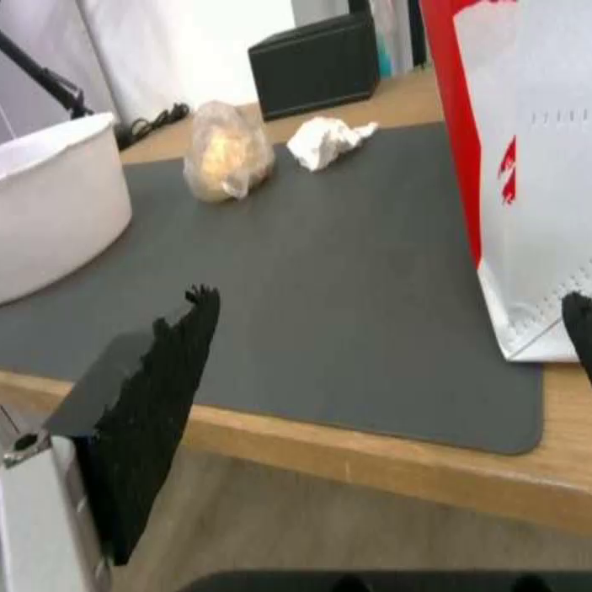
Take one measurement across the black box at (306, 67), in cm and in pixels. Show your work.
Real size ≈ 21.3 cm
Endpoints: (254, 80), (376, 51)
Size in pixels = sqrt((376 - 254)^2 + (80 - 51)^2) = 125 px
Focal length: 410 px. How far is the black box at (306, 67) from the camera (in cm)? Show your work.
Depth = focal length * real size / size in pixels = 410 * 21.3 / 125 = 69.9 cm
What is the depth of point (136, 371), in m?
0.082
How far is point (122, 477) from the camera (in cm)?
7.6
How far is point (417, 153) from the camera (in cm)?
47.1
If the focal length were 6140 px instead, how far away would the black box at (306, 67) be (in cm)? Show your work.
Depth = focal length * real size / size in pixels = 6140 * 21.3 / 125 = 1046.3 cm
